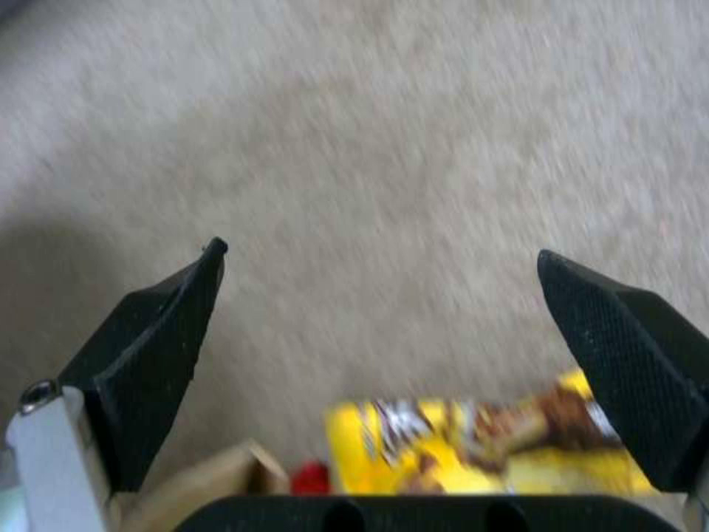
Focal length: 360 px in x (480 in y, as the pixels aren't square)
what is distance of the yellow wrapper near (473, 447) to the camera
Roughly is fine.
Around 16 cm.
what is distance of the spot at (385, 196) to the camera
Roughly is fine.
Around 28 cm.
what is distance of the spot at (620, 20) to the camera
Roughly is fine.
Around 33 cm.
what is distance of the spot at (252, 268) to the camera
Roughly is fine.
Around 28 cm.
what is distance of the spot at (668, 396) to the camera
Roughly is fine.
Around 7 cm.
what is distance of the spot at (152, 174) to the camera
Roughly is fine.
Around 32 cm.
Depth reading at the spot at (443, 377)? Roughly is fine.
I'd estimate 23 cm.
